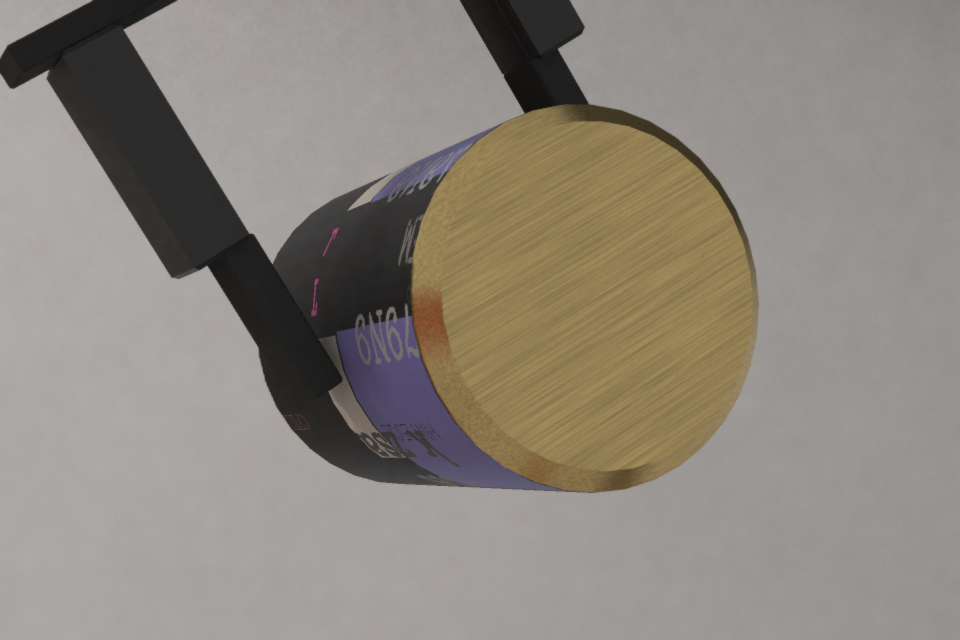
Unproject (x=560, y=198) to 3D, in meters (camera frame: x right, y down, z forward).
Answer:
(0.015, -0.023, 0.303)

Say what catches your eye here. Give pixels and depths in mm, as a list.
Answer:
- can [526,309]: 298 mm

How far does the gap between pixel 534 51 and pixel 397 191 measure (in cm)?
5.4

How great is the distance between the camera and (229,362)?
712 millimetres

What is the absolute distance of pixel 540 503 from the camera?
27.17 inches

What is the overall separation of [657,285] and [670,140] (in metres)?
0.03

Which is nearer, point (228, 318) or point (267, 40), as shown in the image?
point (228, 318)

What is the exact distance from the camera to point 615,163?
12.13 inches

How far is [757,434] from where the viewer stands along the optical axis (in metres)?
0.70

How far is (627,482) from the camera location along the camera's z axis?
12.09 inches

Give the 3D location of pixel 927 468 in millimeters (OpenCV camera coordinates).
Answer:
(192, 64, 695)

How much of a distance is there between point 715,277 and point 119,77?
122 mm

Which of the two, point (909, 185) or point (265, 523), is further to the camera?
point (909, 185)

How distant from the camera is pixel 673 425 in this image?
1.013 ft

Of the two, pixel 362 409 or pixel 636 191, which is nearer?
pixel 636 191

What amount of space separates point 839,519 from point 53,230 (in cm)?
37.0

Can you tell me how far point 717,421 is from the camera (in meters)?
0.32

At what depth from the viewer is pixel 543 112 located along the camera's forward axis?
0.31 metres
